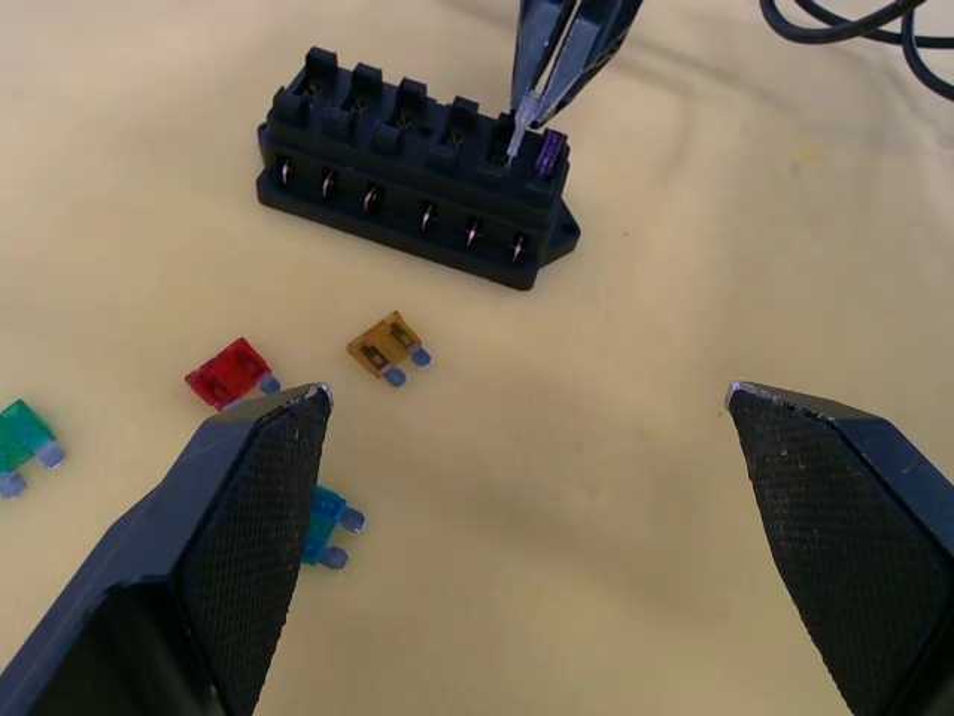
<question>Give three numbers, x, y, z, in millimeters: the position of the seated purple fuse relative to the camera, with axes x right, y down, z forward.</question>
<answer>(22, -61, 173)</answer>
